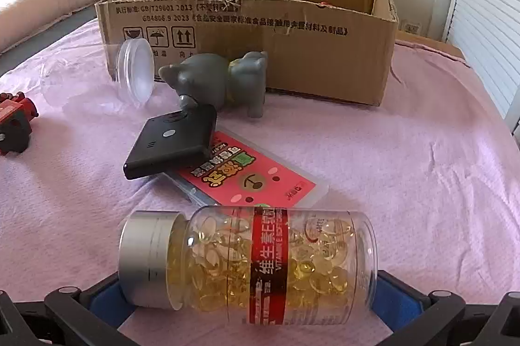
1. Do you know how wide the jar at (257, 265) is in centimeters?
I'd put it at 4.0 cm.
2. Tell me the distance between the camera and the jar at (257, 265). Report lengths in centimeters.
The camera is 10.6 cm from the jar at (257, 265).
